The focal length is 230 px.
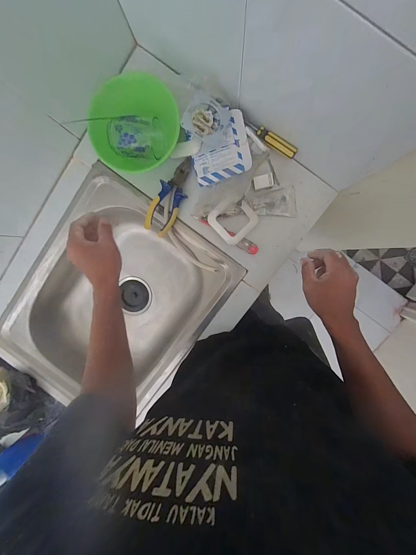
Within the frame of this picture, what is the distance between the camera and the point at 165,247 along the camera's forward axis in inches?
24.25

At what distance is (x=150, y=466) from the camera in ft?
0.52

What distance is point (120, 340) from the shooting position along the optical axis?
0.41m

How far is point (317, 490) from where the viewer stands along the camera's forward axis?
1.050 ft

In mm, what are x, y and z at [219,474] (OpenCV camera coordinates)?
(8, 129, 152)

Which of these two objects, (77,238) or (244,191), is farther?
(244,191)

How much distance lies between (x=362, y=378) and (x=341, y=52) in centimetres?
49.6

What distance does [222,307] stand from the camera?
0.51 metres

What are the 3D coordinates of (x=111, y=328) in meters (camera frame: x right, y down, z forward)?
(-0.165, 0.087, 0.399)

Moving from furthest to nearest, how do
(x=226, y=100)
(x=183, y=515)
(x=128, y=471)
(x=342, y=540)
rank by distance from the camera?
(x=226, y=100), (x=342, y=540), (x=128, y=471), (x=183, y=515)

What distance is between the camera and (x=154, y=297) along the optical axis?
0.66 metres

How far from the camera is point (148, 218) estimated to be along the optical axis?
46.5 centimetres

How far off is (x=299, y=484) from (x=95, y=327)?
386mm

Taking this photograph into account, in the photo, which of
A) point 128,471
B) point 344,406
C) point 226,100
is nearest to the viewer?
point 128,471

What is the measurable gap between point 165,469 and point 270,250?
40.9cm

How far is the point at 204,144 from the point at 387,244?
417 millimetres

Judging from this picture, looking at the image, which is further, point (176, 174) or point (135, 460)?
point (176, 174)

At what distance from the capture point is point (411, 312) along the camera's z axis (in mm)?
1229

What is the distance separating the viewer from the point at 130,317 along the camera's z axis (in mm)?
660

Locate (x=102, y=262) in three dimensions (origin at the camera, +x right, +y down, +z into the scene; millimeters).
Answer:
(-173, -25, 381)

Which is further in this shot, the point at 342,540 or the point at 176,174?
the point at 176,174

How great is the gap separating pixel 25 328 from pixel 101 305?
0.33m

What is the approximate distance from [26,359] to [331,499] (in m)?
0.67
